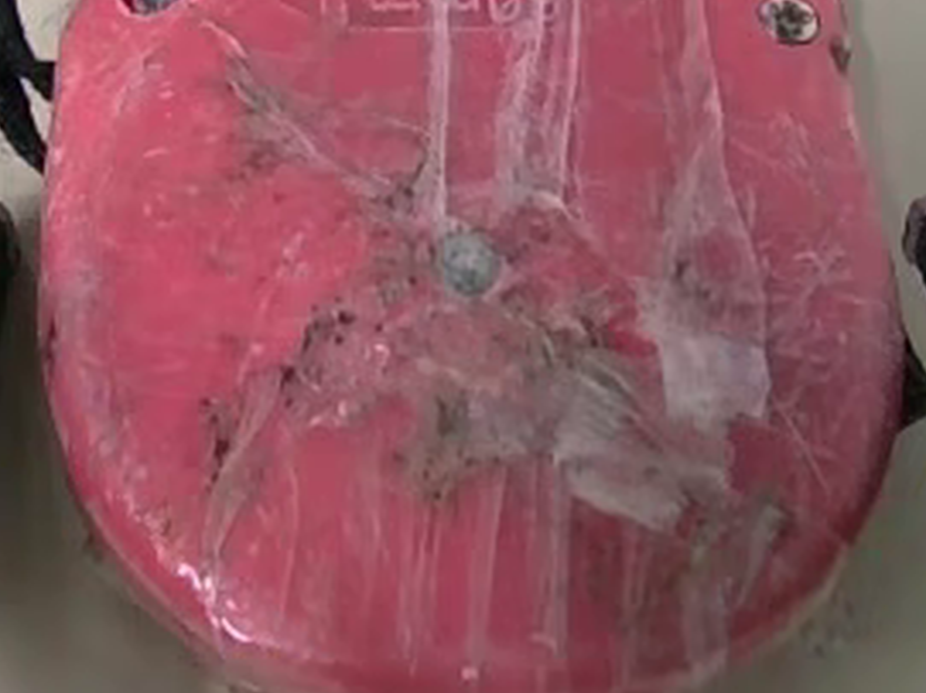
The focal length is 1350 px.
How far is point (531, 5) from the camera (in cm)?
9.2
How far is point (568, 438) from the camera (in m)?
0.080
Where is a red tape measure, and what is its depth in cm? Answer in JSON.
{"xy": [459, 302], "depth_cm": 8.2}
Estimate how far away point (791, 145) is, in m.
0.089
